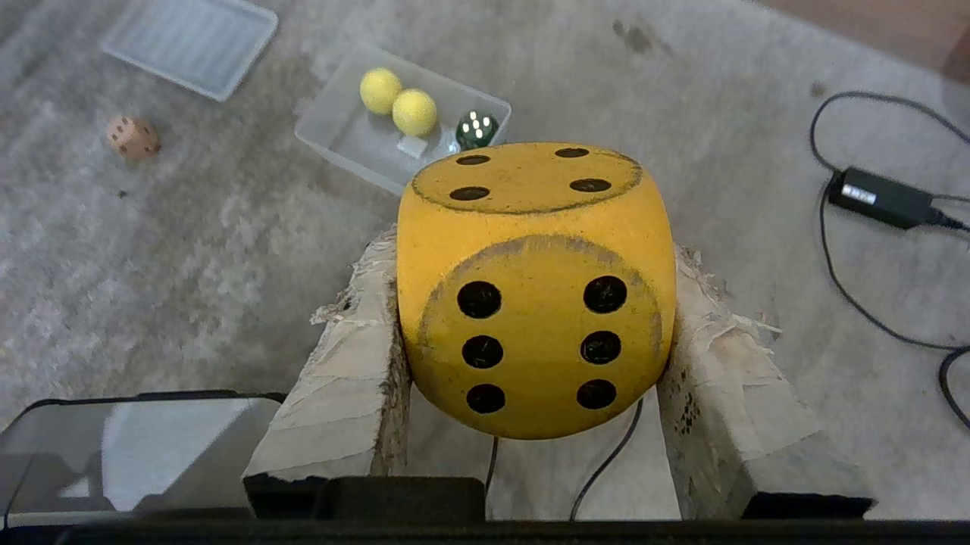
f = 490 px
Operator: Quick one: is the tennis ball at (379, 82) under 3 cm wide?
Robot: No.
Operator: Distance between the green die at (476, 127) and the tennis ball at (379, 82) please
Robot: 16.5 cm.
